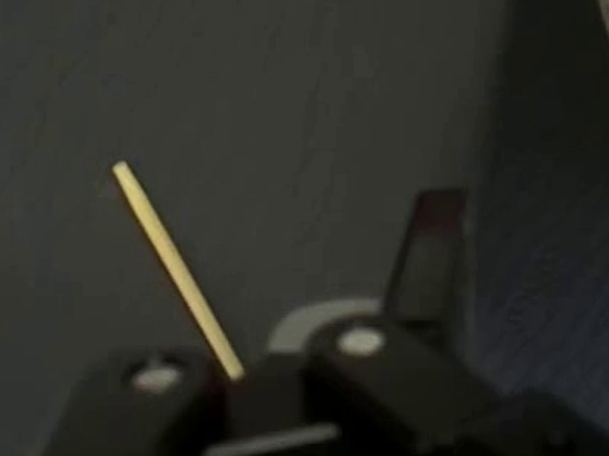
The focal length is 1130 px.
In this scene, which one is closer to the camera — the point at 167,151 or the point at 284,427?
the point at 284,427

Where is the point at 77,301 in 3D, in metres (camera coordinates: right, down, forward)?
(-0.065, 0.021, 0.364)

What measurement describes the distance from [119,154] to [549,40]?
0.128 m

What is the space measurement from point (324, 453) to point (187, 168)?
0.233m

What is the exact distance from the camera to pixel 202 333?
37.5cm

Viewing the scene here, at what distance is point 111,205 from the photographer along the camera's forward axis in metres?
0.348

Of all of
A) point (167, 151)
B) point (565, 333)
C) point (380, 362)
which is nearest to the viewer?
point (380, 362)

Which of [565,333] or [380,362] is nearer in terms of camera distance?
[380,362]

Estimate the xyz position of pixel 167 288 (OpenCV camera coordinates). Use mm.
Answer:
(-40, 18, 366)

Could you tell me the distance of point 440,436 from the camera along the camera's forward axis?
0.096 m

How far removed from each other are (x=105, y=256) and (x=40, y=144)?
0.041 meters

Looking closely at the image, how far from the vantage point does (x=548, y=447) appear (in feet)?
0.300

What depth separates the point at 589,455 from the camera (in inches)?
3.55

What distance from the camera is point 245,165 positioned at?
346mm

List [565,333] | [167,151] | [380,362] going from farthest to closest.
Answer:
[565,333] > [167,151] > [380,362]

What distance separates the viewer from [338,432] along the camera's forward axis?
0.114m

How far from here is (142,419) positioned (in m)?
0.108

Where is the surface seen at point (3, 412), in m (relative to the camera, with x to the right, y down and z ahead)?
(-0.088, 0.055, 0.382)

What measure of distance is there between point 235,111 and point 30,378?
0.108 metres

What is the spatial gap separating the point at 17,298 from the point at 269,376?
251 mm

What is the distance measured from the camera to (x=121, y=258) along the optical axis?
0.358m
